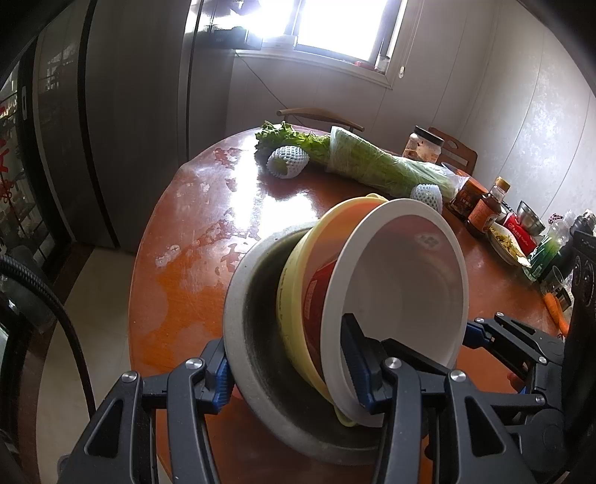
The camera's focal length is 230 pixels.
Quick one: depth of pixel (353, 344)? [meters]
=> Around 0.089 m.
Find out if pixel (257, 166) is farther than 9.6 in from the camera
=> Yes
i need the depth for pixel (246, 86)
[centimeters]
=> It's about 97.9 cm away.
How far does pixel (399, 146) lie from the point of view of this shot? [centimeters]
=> Around 125.0 cm.
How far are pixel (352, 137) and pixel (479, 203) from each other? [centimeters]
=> About 31.9 cm.
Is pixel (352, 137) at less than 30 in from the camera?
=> Yes
